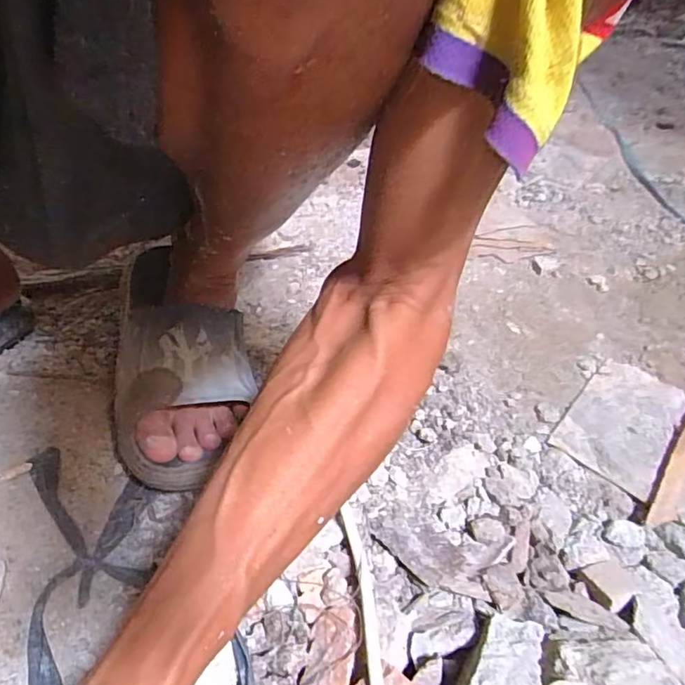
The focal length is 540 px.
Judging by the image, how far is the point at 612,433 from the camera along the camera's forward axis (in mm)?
533

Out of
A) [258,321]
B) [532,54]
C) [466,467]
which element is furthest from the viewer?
[258,321]

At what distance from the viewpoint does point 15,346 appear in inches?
20.74

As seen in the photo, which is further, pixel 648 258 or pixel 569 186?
pixel 569 186

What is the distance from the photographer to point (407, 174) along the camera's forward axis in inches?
9.31

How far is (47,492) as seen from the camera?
0.39 meters

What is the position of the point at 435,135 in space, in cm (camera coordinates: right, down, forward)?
(3.2, -7.4, 22.4)

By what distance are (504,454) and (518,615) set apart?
0.16 m

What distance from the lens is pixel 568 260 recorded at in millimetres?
758

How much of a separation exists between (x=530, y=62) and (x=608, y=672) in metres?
0.35

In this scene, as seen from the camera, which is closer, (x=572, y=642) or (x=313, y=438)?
(x=313, y=438)

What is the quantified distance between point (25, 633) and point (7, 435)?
0.612 ft

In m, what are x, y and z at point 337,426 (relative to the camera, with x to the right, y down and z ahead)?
(-0.003, 0.041, 0.248)

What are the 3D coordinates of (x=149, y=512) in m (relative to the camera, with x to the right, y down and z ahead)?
(-0.153, 0.136, 0.394)

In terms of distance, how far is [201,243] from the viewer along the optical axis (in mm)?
402

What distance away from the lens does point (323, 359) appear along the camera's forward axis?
273 mm

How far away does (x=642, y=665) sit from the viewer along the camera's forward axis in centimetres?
34.2

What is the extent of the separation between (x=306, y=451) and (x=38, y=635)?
24.5cm

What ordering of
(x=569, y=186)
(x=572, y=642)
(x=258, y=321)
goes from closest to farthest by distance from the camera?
(x=572, y=642), (x=258, y=321), (x=569, y=186)

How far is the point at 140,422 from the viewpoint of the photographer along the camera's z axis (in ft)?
1.36

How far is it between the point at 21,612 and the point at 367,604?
239 millimetres

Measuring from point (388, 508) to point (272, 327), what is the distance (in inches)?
10.03

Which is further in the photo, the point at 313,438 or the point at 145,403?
the point at 145,403
